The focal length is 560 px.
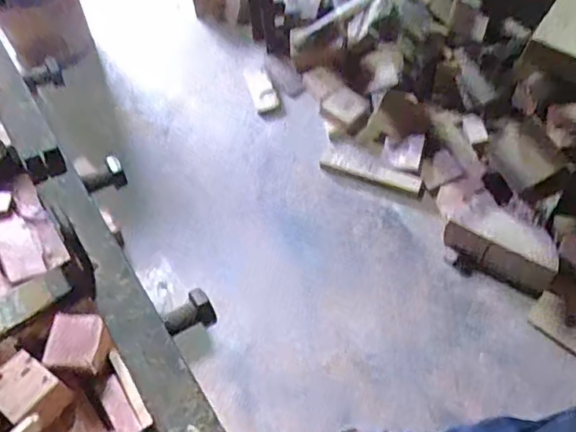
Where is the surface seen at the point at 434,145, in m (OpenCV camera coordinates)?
(0.424, -0.203, 1.624)

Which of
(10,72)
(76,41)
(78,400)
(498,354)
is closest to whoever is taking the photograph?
(10,72)

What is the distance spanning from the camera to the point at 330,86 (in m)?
1.749

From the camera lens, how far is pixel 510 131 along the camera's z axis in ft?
4.869

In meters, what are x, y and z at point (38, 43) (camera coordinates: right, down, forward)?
(-0.770, -0.533, 1.738)

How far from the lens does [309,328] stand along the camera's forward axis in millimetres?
1426

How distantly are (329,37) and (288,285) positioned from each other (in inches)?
32.50

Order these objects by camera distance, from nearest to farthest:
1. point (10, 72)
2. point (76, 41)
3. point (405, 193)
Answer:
point (10, 72), point (405, 193), point (76, 41)

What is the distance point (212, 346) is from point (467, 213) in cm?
70.0

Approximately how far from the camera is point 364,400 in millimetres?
1342

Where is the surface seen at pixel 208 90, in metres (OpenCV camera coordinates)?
(-0.248, -0.391, 1.754)

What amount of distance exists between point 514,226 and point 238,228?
78.4 cm

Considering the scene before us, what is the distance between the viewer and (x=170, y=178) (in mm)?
1704

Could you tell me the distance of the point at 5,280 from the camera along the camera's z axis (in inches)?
54.19

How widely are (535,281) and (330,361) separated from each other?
0.538m

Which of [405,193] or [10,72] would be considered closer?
[10,72]

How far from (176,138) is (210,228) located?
298 millimetres

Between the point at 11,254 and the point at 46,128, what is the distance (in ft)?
2.561

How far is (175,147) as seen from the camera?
1719 mm

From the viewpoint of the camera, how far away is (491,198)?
57.65 inches

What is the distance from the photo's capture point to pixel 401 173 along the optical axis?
1.595 m

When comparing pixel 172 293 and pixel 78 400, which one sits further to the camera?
pixel 172 293
